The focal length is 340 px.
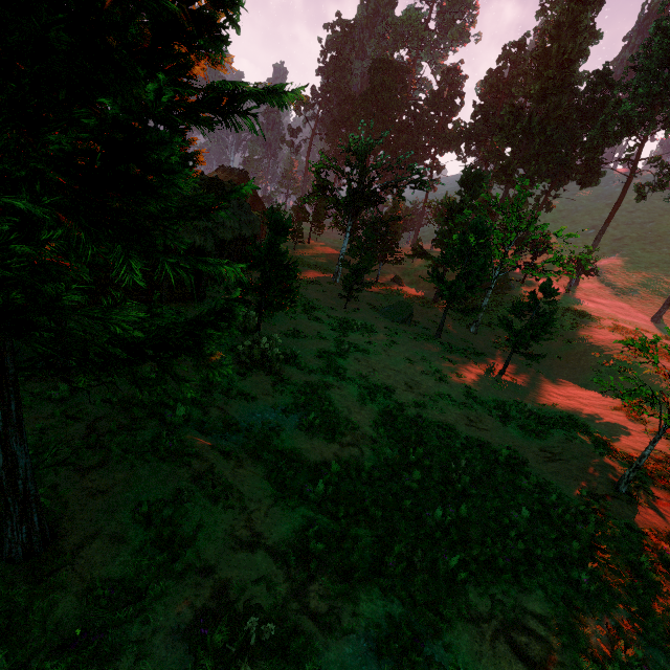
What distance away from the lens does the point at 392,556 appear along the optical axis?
254 inches

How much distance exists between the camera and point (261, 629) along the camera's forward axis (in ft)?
16.3

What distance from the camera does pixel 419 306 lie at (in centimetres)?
3144

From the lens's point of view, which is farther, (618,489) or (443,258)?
(443,258)

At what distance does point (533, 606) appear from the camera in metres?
6.40

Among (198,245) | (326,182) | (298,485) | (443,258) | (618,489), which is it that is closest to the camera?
(298,485)

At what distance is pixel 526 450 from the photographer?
13227 mm

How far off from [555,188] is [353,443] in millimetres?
52630

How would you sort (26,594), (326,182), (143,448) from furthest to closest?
(326,182)
(143,448)
(26,594)

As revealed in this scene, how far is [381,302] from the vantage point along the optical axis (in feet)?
101

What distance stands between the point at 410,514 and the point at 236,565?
15.0 ft

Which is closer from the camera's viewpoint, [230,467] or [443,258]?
[230,467]

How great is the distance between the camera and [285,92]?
3541mm

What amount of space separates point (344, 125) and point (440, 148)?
18.8 meters

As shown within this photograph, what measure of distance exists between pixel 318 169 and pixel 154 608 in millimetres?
32660

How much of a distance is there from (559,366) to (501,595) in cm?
2299

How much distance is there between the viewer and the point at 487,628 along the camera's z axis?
583cm

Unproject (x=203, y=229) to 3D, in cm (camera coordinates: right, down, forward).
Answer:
(-677, -542, 1725)

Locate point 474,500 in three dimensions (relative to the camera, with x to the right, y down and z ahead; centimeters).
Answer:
(409, 485, 980)

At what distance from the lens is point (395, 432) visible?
39.3 feet

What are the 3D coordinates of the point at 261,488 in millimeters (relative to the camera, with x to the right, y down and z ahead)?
(-1648, 3425, 7480)

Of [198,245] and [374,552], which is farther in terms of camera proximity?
[198,245]

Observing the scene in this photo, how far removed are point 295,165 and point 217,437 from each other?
257ft
